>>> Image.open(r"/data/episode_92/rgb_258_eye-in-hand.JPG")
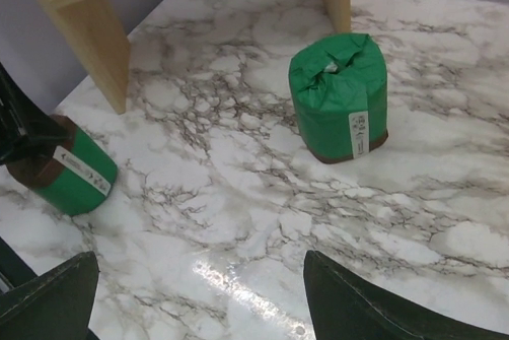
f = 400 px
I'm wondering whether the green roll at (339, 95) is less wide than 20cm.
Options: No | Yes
Yes
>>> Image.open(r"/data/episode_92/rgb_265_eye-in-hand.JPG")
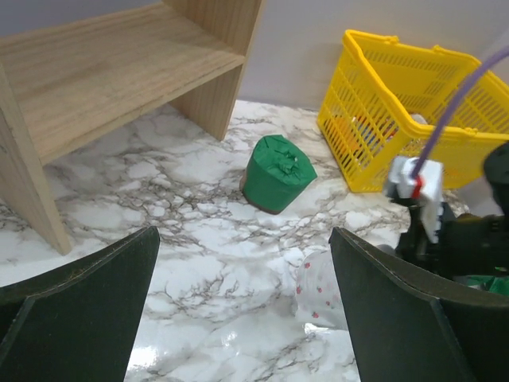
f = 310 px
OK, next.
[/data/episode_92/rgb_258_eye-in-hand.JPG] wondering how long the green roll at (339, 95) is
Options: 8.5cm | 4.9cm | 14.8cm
14.8cm
